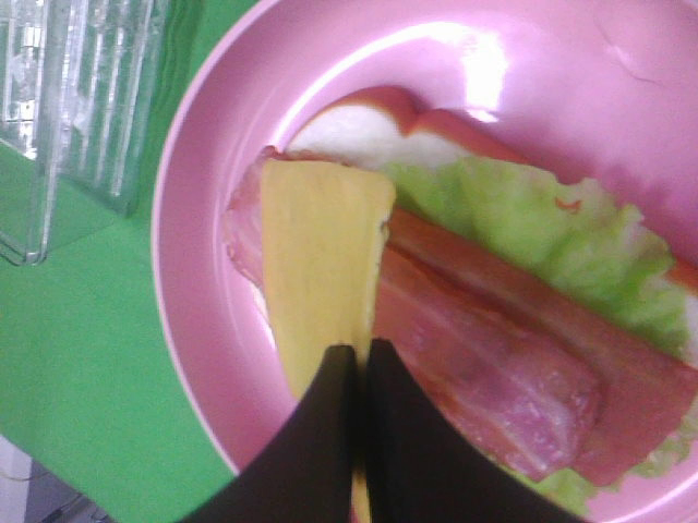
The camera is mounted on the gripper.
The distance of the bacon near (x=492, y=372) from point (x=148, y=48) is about 176 millimetres.
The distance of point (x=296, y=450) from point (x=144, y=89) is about 188 millimetres.
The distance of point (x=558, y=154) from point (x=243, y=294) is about 127 millimetres.
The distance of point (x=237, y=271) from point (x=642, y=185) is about 142 millimetres.
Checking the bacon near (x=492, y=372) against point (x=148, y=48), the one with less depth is the bacon near (x=492, y=372).
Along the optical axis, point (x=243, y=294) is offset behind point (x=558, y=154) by 63 millimetres.
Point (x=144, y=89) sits 223 millimetres from the camera.
